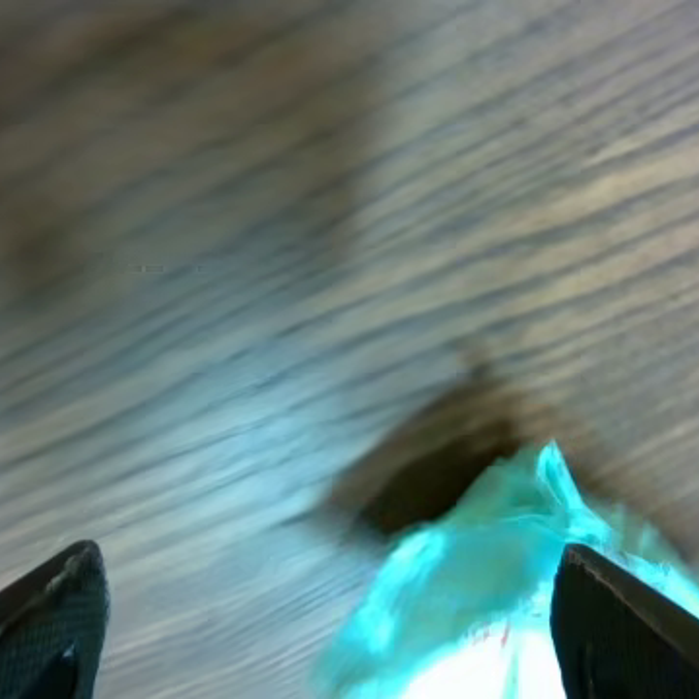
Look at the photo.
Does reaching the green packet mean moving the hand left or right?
right
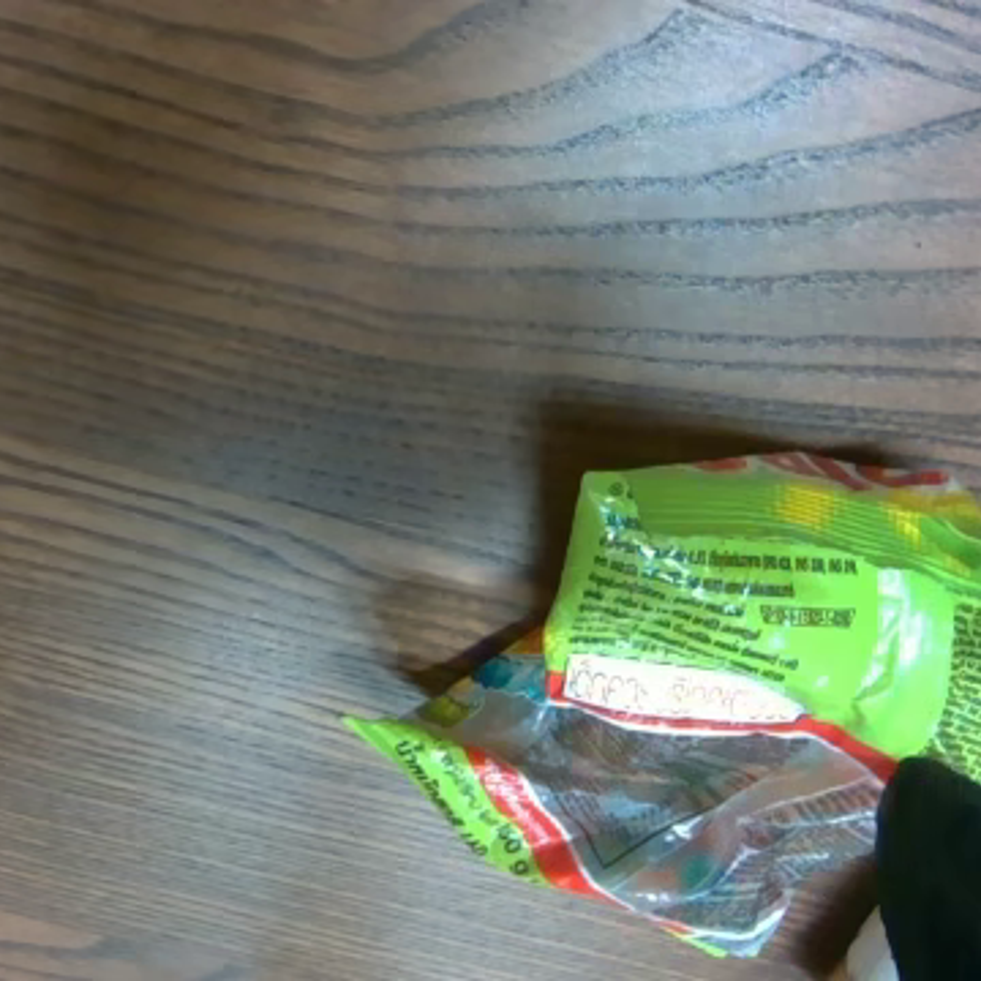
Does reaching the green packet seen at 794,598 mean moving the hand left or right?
right
